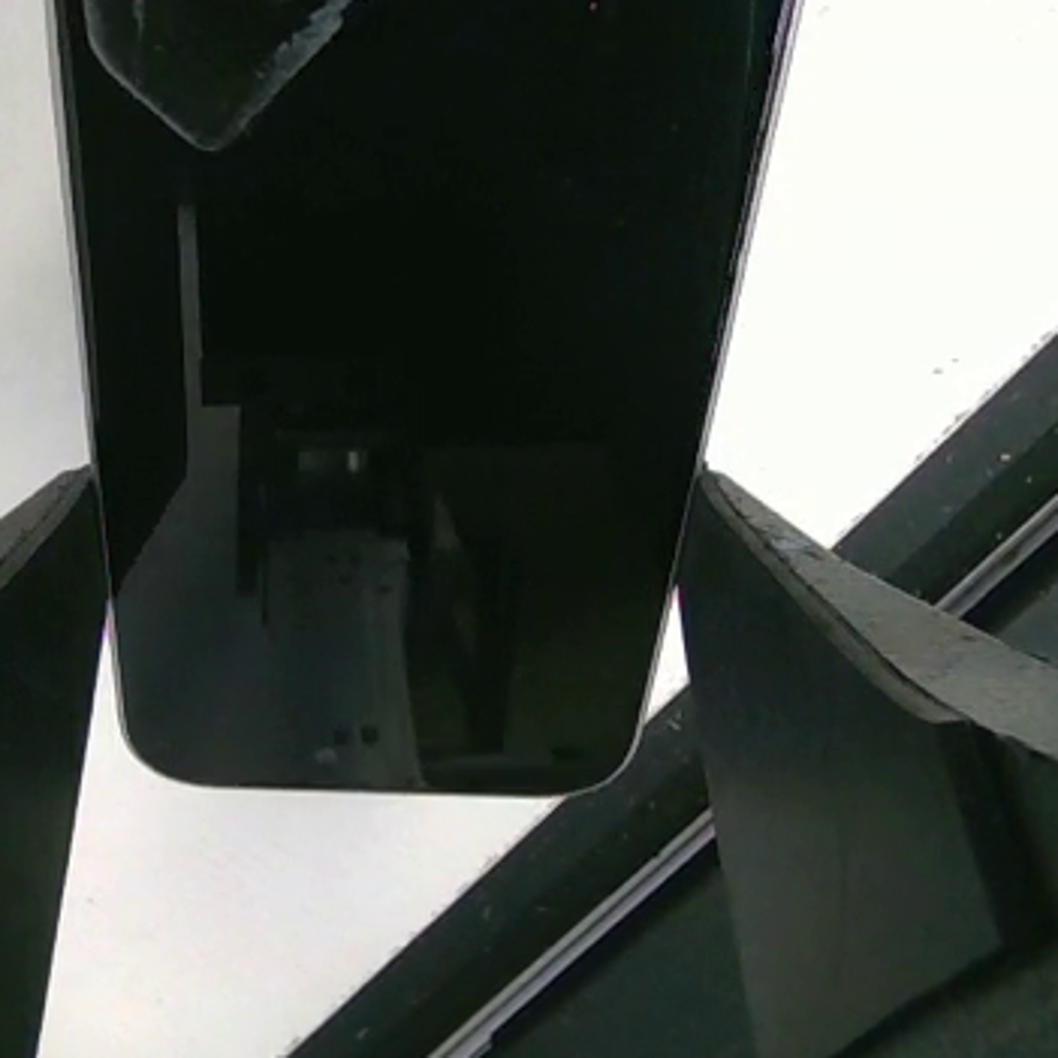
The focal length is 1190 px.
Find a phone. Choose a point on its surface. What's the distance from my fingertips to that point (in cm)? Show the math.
Where the fingertips would meet: at (400, 498), depth ≈ 14.9 cm
Phone: at (411, 296), depth ≈ 12.1 cm
Ahead = object depth - fingertip depth = 12.1 - 14.9 = -2.8 cm
Right of the fingertips ≈ 0.1 cm
Down from the fingertips ≈ -2.4 cm
Total distance = √(ahead² + right² + down²) = √((-2.8)² + 0.1² + (-2.4)²) = 3.7 cm
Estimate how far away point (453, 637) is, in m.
0.145
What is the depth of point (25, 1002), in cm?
11.1
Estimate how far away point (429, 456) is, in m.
0.132
